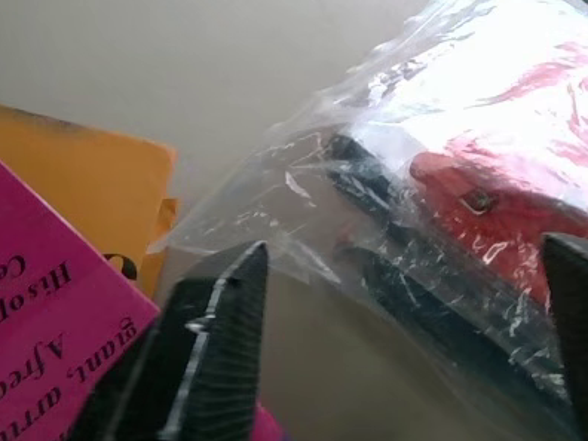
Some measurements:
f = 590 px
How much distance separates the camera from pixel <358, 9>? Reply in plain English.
Roughly 26.1 centimetres from the viewpoint.
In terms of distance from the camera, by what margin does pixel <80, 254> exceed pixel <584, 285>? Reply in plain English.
It's 4.3 centimetres farther away.
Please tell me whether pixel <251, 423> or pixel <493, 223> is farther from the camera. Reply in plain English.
My answer is pixel <493, 223>.
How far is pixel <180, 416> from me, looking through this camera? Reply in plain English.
About 6.3 centimetres from the camera.
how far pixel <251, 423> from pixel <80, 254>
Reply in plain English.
Approximately 5.8 centimetres.
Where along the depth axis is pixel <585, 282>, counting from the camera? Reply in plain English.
Maybe 8.0 centimetres.
